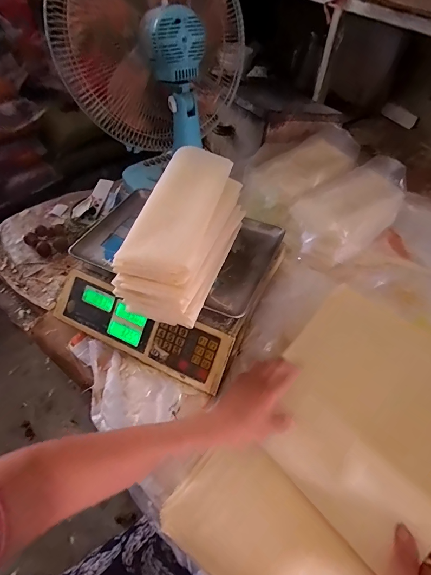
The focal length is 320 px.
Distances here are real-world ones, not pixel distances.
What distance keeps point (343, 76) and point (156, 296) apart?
4.456ft

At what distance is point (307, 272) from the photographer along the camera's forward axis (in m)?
0.660

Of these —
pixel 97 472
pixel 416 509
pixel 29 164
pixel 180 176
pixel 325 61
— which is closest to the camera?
pixel 97 472

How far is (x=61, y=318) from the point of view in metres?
0.597

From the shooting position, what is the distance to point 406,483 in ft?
1.272

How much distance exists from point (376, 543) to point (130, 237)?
19.12 inches

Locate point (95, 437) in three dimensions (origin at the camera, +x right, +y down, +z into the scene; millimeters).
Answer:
(-133, 166, 357)

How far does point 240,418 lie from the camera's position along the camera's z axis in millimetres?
400

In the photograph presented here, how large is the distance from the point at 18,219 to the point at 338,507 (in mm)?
899

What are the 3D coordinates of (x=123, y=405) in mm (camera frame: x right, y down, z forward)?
(-145, 185, 508)

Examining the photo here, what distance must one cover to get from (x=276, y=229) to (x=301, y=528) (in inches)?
18.34

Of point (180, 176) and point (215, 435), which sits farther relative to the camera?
point (180, 176)

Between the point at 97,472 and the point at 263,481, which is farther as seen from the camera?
the point at 263,481

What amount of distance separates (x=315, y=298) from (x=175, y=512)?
0.422 m

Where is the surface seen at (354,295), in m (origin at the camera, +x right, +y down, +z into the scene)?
(0.271, 0.016, 0.628)

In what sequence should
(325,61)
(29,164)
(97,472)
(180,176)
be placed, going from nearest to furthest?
(97,472) → (180,176) → (325,61) → (29,164)

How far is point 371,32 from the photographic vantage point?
1.200m

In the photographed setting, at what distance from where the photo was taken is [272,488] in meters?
0.422

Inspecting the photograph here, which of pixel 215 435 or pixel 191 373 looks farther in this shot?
pixel 191 373

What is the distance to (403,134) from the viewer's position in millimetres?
1131

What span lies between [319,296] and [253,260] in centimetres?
15.9

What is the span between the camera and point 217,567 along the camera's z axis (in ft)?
1.244

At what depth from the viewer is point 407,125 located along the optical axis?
1.143 metres
